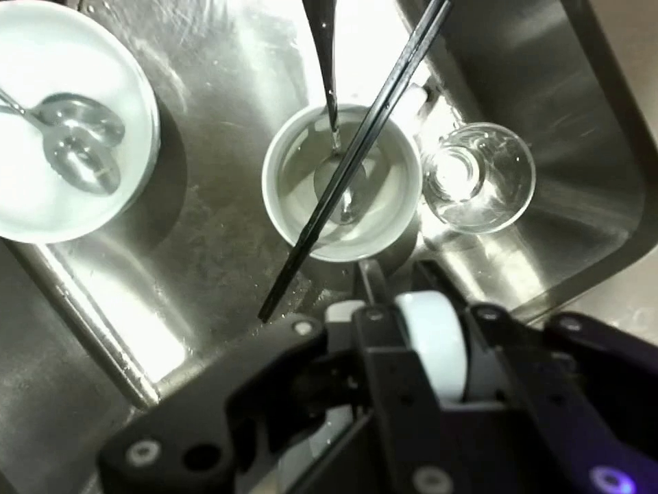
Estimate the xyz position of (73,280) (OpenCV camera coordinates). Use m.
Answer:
(-0.220, 0.029, 0.427)

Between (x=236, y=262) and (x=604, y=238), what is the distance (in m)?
0.277

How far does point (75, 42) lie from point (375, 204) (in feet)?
0.825

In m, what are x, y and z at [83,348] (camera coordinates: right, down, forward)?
(-0.209, 0.086, 0.421)

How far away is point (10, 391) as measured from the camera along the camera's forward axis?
337 mm

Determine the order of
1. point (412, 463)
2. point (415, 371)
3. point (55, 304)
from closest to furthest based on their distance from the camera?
point (412, 463)
point (415, 371)
point (55, 304)

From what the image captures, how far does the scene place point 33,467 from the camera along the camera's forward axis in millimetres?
320

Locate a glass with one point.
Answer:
(480, 178)

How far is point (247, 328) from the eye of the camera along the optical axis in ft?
1.456

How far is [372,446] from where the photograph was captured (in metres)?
0.085

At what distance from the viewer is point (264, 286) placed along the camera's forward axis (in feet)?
1.438

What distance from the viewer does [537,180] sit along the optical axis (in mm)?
357

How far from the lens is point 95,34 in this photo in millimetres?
343

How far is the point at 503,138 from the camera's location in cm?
35.1

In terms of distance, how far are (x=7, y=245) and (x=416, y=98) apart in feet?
1.161

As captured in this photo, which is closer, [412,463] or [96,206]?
[412,463]

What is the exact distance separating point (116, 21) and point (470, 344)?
0.395 meters

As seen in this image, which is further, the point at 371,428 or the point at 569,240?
the point at 569,240
